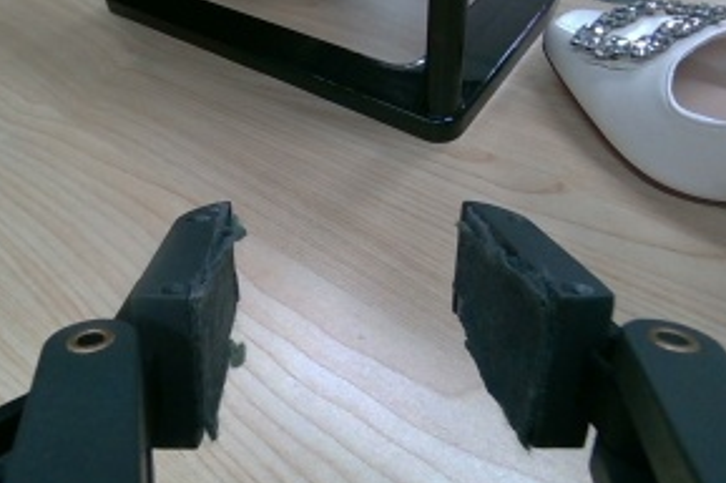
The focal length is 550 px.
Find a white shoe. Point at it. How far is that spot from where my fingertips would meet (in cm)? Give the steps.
Where the fingertips would meet: pixel (345, 247), depth ≈ 11.2 cm
White shoe: pixel (697, 119), depth ≈ 19.8 cm
Ahead = object depth - fingertip depth = 19.8 - 11.2 = 8.6 cm
Right of the fingertips ≈ 13.5 cm
Down from the fingertips ≈ -4.2 cm
Straight-line distance = sqrt(ahead^2 + right^2 + down^2) = sqrt(8.6^2 + 13.5^2 + (-4.2)^2) = 16.5 cm
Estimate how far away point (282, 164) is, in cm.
27.0
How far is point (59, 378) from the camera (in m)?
0.061
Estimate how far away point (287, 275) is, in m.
0.232
